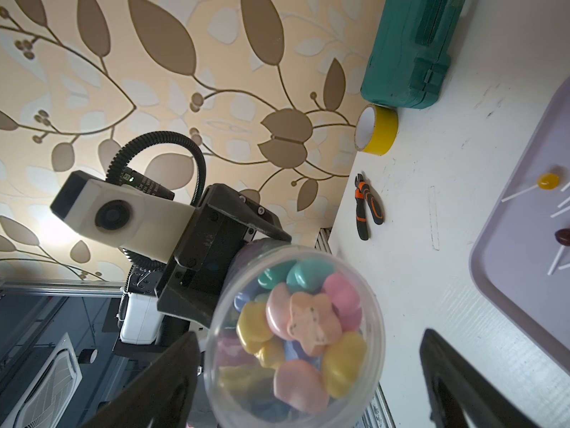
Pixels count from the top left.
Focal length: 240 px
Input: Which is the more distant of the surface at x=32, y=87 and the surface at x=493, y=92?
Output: The surface at x=32, y=87
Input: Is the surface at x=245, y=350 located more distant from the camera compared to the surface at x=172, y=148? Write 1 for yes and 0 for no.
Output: 0
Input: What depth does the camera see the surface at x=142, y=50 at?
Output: About 53.0cm
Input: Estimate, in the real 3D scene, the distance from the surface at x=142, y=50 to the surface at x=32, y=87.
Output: About 24.6cm
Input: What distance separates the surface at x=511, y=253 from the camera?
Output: About 22.7cm
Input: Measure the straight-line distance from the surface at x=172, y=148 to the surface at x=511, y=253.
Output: About 68.4cm
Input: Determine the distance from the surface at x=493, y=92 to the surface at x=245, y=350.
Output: About 35.7cm
